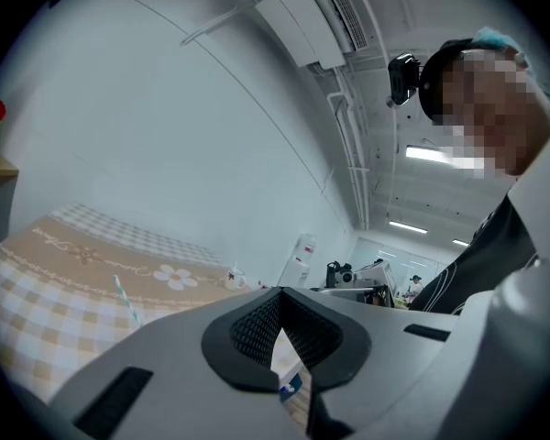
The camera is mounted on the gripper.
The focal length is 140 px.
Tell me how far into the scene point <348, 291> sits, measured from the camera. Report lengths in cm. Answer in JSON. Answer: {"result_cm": 15.7}
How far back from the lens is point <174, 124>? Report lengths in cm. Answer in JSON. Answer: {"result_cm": 66.8}
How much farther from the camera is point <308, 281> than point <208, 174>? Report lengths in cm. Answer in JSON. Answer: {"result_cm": 170.0}
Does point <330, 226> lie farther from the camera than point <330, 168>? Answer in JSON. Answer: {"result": true}
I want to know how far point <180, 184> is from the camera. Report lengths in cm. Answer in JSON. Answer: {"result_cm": 80.8}
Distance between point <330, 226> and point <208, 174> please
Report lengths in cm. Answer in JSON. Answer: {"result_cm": 244.9}
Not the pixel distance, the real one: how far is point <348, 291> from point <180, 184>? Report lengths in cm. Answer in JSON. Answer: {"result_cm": 103.1}
